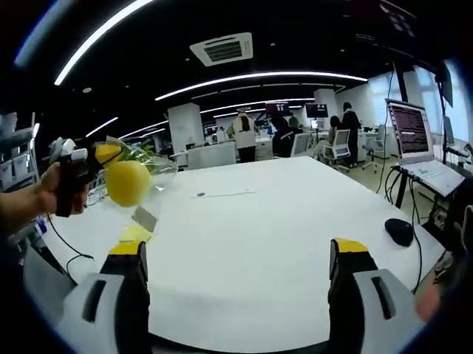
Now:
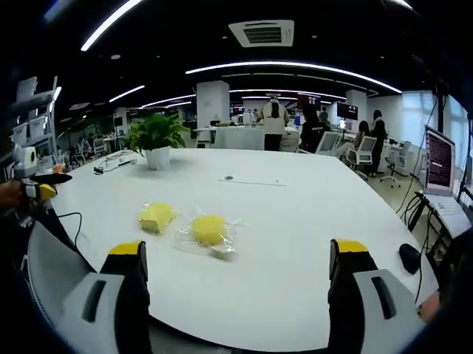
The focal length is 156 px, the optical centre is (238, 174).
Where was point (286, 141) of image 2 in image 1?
[260, 151]
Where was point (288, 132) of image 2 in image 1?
[262, 142]
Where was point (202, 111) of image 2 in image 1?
[177, 136]
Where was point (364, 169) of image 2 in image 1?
[344, 162]
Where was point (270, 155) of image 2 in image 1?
[242, 167]
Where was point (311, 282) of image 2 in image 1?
[287, 279]
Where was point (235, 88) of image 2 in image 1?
[205, 108]
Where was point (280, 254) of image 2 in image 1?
[252, 256]
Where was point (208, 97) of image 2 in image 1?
[180, 122]
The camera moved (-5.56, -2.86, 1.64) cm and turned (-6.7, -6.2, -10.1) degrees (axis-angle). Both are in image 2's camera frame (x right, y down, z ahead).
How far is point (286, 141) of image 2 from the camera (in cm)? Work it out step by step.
Match in image 1: (260, 151)
Lens distortion: small
Without the rotation = (260, 151) rotated by (6.7, 6.2, 10.1) degrees = (284, 137)
Disparity in y = 137 - 141 = -4 px, too small to triangulate
Depth ~ 296.2 cm
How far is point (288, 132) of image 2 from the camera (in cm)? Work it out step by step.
Match in image 1: (262, 142)
Lens distortion: small
Without the rotation = (262, 142) rotated by (6.7, 6.2, 10.1) degrees = (288, 128)
Disparity in y = 128 - 132 = -4 px, too small to triangulate
Depth ~ 290.7 cm
